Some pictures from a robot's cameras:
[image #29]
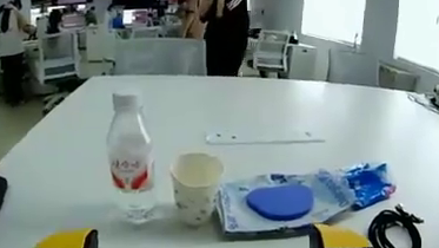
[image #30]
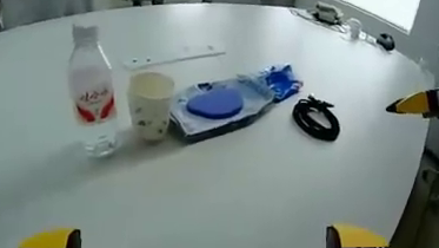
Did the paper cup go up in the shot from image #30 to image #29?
no
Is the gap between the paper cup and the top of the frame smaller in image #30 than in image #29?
yes
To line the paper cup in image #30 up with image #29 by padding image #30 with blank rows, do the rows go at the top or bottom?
top
